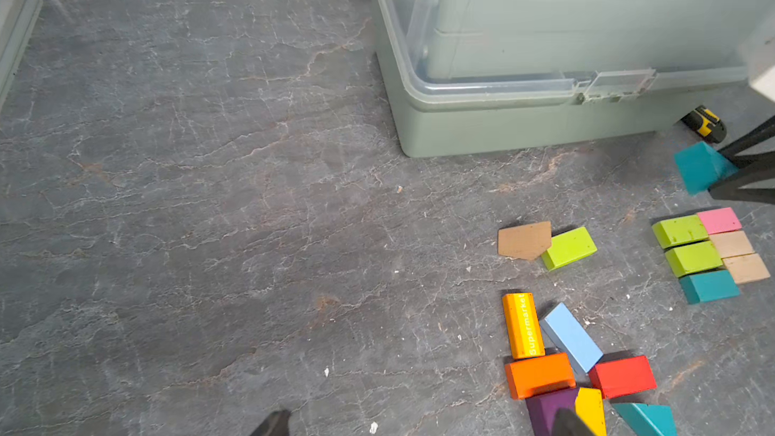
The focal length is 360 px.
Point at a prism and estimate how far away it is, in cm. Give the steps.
Pixel: (702, 166)
Edge pixels: (692, 145), (714, 183)
Size in the image = sqrt((714 - 692)**2 + (183 - 145)**2) = 44 px
Real size ~ 3.8 cm
Depth = focal length * real size / size in the image = 360 * 3.8 / 44 = 31.1 cm
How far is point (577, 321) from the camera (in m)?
0.375
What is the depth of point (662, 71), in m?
0.394
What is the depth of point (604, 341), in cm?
37.2
